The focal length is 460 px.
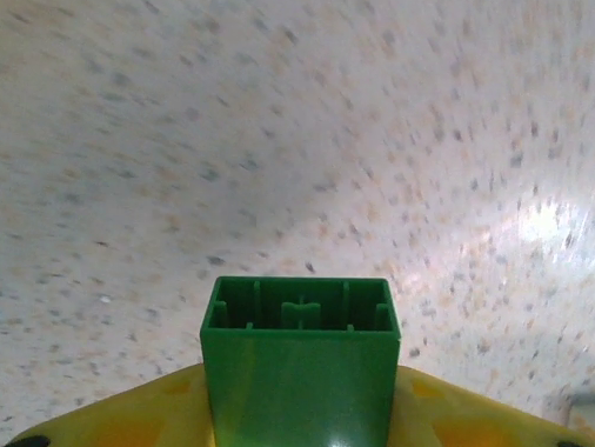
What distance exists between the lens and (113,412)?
7.0 centimetres

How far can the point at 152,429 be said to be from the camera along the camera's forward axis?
0.069 m

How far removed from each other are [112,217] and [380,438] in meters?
0.096

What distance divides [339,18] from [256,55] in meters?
0.025

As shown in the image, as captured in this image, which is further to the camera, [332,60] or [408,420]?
[332,60]

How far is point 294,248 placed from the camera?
14.2 centimetres

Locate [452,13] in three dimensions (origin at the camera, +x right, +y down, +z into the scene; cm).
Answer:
(4.3, -5.8, 12.7)

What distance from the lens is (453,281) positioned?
15.0cm

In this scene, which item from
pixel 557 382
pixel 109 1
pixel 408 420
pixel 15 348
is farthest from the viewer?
pixel 557 382

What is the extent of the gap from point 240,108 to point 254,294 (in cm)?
6.5

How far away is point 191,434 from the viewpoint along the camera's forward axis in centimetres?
6.4

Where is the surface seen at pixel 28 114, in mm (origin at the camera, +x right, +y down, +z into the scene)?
(-74, -30, 125)

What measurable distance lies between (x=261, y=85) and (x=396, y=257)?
0.219 feet

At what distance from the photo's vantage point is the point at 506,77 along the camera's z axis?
5.25 inches

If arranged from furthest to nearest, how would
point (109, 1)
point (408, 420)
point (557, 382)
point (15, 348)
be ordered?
1. point (557, 382)
2. point (15, 348)
3. point (109, 1)
4. point (408, 420)

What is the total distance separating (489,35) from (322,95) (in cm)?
5.0

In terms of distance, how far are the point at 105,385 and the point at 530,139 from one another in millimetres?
156

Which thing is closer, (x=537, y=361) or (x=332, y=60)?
(x=332, y=60)

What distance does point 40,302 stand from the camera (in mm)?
139

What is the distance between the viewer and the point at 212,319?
77 mm

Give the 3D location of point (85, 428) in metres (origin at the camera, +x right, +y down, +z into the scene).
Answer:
(-0.030, 0.029, 0.065)

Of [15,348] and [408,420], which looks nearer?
[408,420]

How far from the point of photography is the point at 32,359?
0.144 metres
